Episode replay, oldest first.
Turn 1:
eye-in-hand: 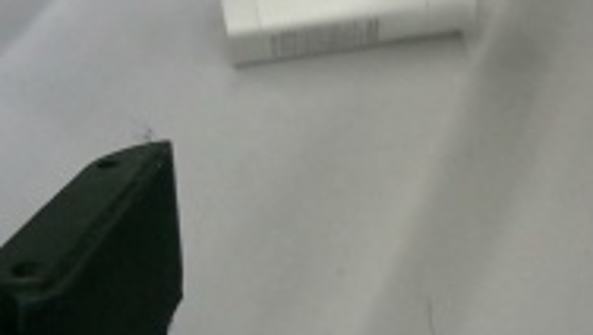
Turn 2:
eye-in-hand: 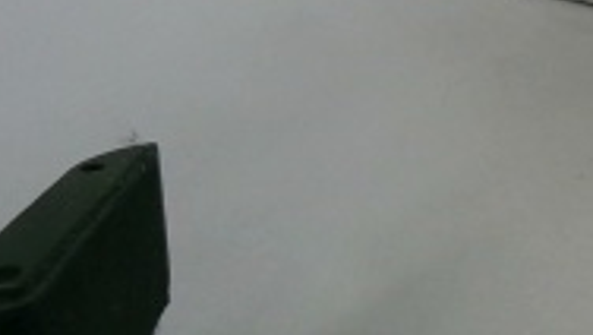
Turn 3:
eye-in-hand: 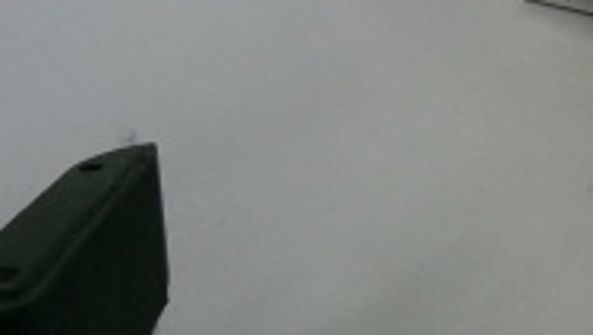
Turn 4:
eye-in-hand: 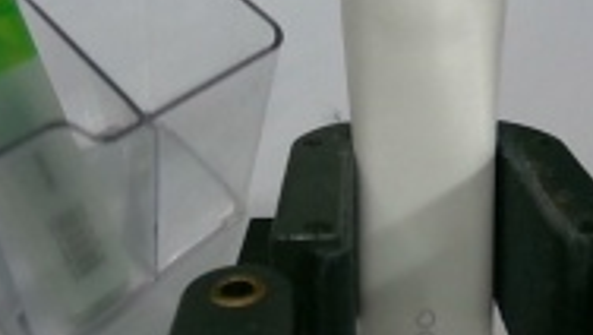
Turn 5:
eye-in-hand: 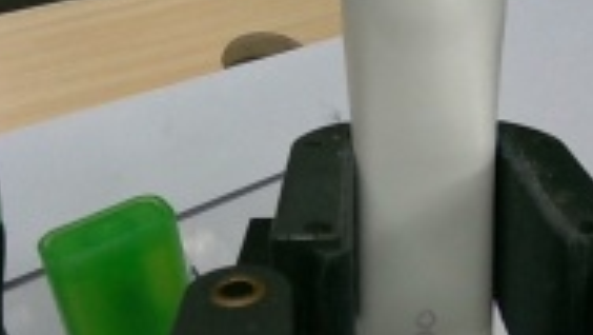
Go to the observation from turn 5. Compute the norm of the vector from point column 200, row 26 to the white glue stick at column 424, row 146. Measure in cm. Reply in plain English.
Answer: 31.6 cm or so.
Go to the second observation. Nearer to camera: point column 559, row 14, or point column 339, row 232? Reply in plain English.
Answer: Pretty sure it's point column 339, row 232.
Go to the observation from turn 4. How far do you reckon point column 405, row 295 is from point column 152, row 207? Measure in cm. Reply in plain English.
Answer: ~12.0 cm
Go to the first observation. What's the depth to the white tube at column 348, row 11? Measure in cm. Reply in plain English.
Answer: 23.4 cm from the camera.
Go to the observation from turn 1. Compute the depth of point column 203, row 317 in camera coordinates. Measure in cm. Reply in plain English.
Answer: The depth is 20.8 cm.
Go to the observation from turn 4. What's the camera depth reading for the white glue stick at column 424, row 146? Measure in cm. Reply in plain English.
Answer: That's 8.1 cm.
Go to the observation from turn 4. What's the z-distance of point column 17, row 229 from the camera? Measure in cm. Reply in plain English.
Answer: Its depth is about 15.2 cm.
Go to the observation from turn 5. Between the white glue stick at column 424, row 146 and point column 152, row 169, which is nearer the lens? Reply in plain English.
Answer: I'd say the white glue stick at column 424, row 146.
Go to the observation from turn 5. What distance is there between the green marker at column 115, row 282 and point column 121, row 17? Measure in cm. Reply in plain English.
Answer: My estimate is 27.3 cm.
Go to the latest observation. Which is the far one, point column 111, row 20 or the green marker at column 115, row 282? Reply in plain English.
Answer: Point column 111, row 20 is further.
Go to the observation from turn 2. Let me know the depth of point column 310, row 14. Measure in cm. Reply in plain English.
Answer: That's 22.0 cm.
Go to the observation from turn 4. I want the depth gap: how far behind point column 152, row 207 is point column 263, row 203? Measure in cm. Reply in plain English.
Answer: The gap is 6.3 cm.
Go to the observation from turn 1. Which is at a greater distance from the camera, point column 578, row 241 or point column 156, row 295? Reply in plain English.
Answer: Point column 578, row 241 is further.
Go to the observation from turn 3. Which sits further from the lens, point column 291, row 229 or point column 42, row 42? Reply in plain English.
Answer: Point column 42, row 42 is farther.
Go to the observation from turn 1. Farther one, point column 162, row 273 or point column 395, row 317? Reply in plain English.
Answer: It's point column 395, row 317.
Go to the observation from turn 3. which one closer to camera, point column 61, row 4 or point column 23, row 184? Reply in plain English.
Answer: Point column 23, row 184 is nearer.
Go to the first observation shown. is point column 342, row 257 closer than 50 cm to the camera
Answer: Yes
